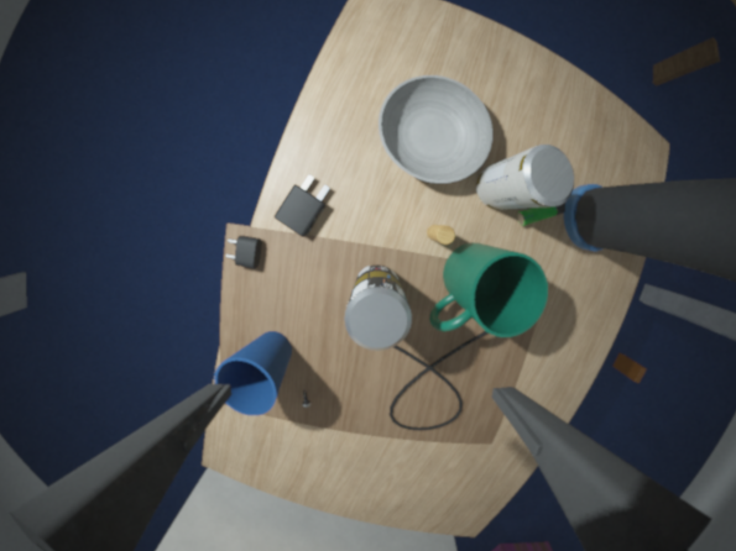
How far into the scene is the charger at (246, 251), counting from the camera, in cm? Leave out the unit.
Answer: 34.8
Tell me how far into the scene the bowl at (436, 129) sits, measured from the camera. Report lengths in cm. Leave out the unit.
Answer: 33.6
Can you tell me whether the mug at (497, 290) or point (486, 263) is closer to the camera?
Answer: point (486, 263)
Identify whichever of the can at (377, 309) and the cylinder at (440, 234) lies farther from the camera.
Answer: cylinder
Using depth, how far is the cup at (251, 378) from the cylinder at (440, 234), in cm? Leave out the unit.
Answer: 27.1
